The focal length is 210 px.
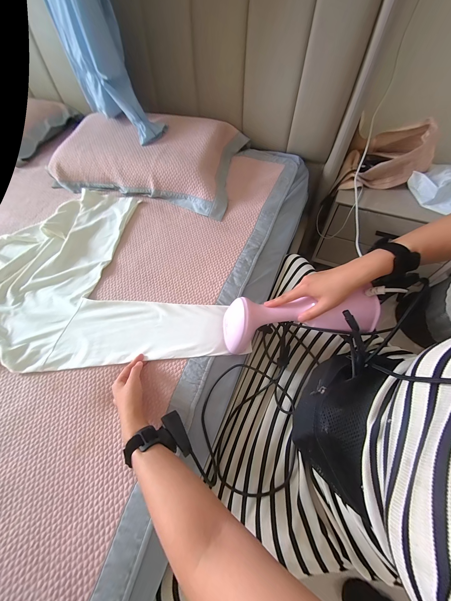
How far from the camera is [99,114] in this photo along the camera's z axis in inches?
30.32

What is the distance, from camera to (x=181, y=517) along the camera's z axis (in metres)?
0.239

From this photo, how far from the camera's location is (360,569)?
314 millimetres

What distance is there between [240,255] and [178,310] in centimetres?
22.6

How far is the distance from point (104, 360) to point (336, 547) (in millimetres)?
518

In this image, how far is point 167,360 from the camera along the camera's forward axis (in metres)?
0.467

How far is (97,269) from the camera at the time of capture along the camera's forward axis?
1.935 feet

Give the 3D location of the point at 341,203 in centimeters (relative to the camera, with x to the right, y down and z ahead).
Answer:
(42.0, -35.0, 77.7)

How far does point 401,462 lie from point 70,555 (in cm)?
49.4

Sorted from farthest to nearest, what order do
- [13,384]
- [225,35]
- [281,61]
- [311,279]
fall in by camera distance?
1. [281,61]
2. [225,35]
3. [13,384]
4. [311,279]

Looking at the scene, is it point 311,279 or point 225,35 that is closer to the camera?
point 311,279

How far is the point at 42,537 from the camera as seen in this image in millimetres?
344

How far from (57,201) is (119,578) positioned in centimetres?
97.8

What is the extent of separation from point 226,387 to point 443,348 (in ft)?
1.159

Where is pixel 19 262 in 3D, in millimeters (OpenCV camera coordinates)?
(-570, -104, 597)

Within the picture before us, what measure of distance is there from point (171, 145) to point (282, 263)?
52.5cm

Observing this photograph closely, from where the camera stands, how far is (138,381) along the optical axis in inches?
16.01

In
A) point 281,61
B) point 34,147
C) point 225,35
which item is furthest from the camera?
point 34,147

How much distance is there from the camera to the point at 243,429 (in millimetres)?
453

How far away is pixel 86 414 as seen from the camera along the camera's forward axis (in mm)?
428

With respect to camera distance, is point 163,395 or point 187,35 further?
point 187,35

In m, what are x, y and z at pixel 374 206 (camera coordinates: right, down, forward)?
(0.517, -0.326, 0.748)

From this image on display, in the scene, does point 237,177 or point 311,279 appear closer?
point 311,279
